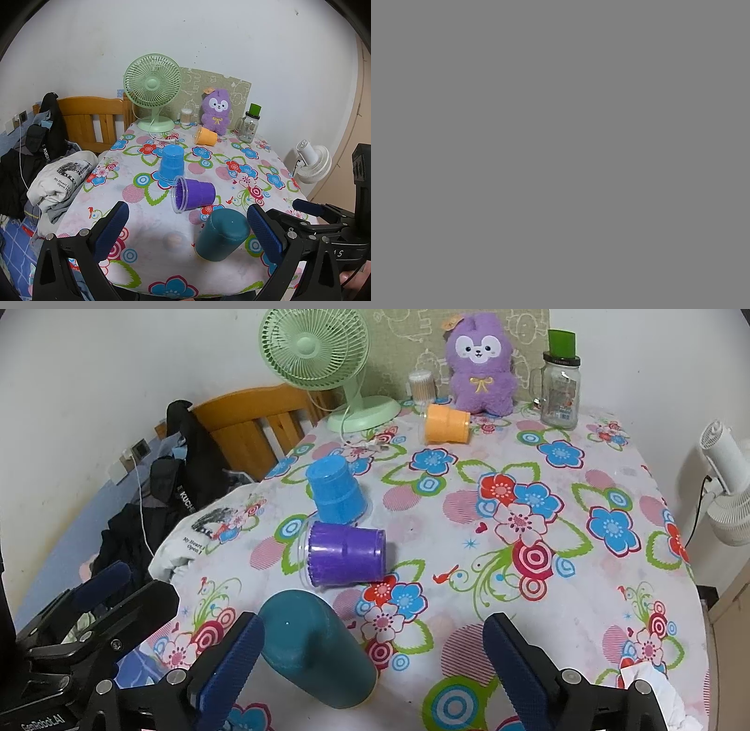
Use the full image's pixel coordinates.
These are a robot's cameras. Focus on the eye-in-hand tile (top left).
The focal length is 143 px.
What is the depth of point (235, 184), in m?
0.400
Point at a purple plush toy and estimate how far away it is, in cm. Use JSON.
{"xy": [215, 111], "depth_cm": 61.6}
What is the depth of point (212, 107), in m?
0.618
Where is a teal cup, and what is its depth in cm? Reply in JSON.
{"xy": [221, 234], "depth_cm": 16.0}
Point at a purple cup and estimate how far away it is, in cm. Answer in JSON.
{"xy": [193, 194], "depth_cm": 27.2}
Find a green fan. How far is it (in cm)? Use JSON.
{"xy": [152, 92], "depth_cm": 45.8}
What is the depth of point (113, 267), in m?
0.171
